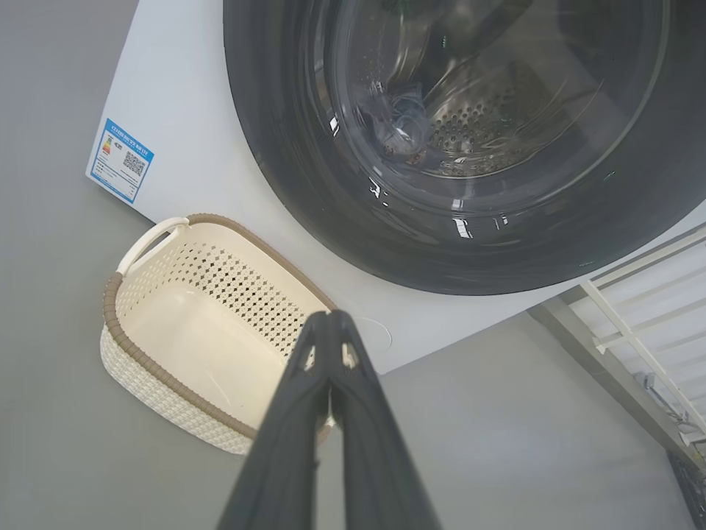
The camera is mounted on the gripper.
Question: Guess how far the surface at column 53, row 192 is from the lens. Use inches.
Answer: About 18.8 in.

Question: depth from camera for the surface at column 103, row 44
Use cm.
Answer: 66.0 cm, roughly.

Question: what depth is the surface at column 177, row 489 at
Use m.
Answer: It's 0.407 m away.

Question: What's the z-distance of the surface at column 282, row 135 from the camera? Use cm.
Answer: Depth: 37.7 cm.

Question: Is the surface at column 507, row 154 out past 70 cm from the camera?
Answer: No

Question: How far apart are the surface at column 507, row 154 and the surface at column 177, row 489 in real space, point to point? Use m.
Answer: I'd say 0.530 m.

